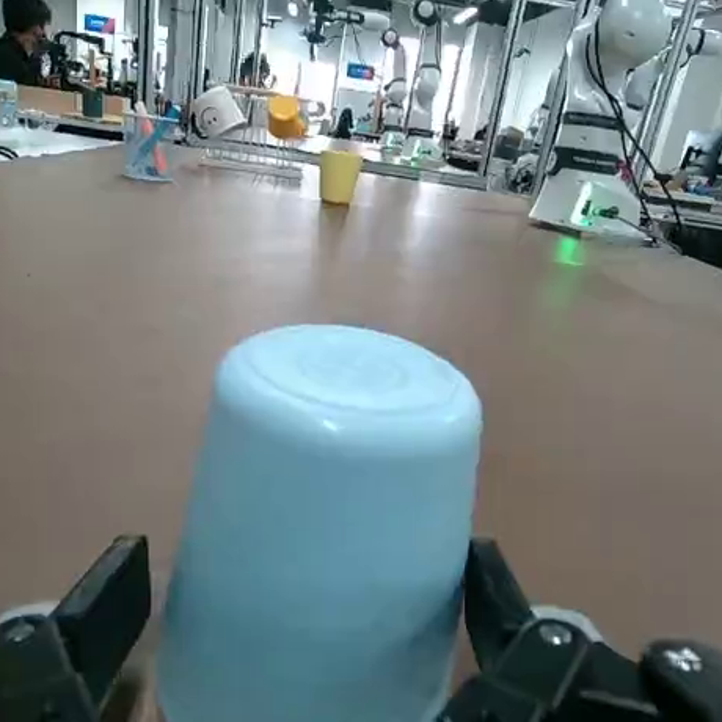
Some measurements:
measured fingertip distance to the blue IKEA cup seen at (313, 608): 0.049 meters
